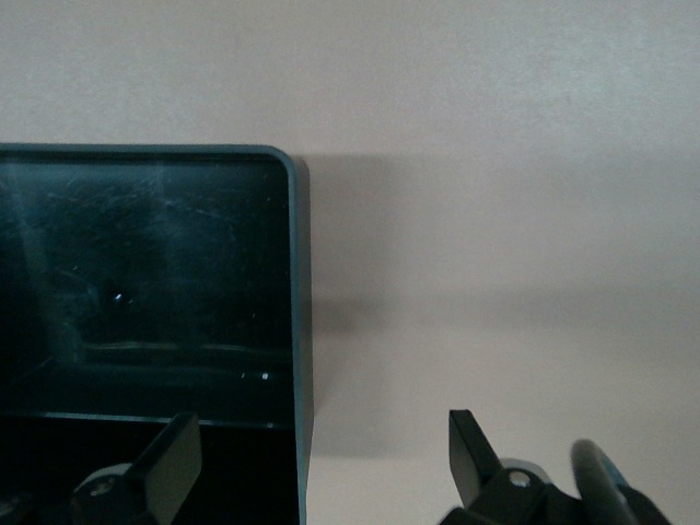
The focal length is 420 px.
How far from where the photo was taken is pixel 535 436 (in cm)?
34.8

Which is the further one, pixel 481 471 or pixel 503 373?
pixel 503 373

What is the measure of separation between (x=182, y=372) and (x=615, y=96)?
36.5cm

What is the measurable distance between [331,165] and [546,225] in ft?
0.51

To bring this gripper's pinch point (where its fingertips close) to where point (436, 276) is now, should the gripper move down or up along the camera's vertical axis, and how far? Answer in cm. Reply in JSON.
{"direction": "up", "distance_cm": 5.1}

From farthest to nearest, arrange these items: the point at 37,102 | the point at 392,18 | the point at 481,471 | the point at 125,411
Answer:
the point at 125,411, the point at 37,102, the point at 392,18, the point at 481,471

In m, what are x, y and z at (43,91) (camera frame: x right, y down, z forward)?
(-0.212, -0.119, 0.288)

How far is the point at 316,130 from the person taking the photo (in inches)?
11.31

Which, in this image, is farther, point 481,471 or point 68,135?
point 68,135

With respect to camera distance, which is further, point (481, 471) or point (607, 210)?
point (607, 210)

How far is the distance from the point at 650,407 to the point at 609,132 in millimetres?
219

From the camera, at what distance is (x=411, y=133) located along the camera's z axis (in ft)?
0.93

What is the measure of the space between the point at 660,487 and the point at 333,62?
1.400ft

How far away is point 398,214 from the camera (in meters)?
0.30

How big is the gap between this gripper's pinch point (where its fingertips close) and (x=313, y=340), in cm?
17.1

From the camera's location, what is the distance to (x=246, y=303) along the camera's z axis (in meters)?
0.31

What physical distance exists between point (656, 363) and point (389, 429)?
0.21 m

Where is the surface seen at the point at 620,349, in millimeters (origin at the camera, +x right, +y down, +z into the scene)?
(204, 65, 320)

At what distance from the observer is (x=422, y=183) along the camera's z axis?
11.55 inches

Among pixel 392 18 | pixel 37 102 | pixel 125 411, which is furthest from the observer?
pixel 125 411

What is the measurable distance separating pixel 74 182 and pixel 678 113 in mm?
406

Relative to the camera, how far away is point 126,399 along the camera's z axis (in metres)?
0.33

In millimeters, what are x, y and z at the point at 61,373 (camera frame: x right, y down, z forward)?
(-235, 88, 338)

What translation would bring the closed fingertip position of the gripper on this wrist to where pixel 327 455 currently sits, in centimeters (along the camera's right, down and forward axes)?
(-1.1, 10.7, 20.3)

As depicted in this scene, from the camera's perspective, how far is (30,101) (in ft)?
0.95

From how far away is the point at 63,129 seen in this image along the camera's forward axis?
29.4 centimetres

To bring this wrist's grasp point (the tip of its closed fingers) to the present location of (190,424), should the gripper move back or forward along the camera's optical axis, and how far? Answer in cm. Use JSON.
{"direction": "back", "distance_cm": 2.4}
